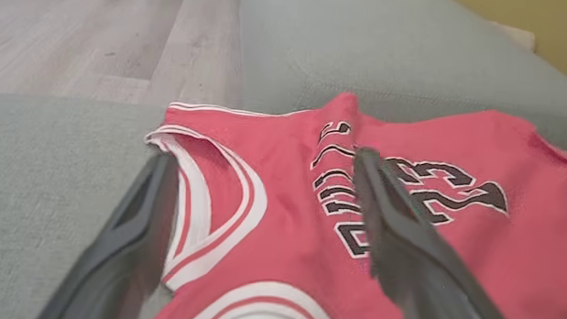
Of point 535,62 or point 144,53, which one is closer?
point 535,62

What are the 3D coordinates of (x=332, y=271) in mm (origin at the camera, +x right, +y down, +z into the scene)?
(27, 62, 257)

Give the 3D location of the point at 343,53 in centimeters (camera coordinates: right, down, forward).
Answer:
(9.1, -16.2, 67.8)

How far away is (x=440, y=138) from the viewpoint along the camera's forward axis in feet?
1.486

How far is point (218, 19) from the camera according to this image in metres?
1.781

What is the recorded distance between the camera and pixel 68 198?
0.286 m

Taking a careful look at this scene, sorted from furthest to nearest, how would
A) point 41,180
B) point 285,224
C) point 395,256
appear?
point 41,180
point 285,224
point 395,256

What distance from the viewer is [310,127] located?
406 mm

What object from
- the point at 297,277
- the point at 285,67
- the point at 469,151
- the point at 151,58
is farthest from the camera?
the point at 151,58

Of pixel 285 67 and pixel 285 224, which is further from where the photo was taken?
pixel 285 67

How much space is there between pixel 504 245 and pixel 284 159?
0.162 m

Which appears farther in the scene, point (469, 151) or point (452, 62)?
point (452, 62)

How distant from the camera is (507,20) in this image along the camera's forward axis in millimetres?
1098

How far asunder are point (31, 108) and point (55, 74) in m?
0.901

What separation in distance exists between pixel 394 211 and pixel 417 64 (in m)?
0.653

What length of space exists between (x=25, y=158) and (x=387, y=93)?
18.80 inches

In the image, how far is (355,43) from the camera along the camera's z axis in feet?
2.332

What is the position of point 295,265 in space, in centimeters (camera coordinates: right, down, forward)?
(0.6, 5.2, 22.7)

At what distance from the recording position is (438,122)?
19.53 inches

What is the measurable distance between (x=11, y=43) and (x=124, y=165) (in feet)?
4.019

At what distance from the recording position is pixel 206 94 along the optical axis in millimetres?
1237

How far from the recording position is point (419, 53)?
72.0cm

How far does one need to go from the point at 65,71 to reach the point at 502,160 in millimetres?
1141
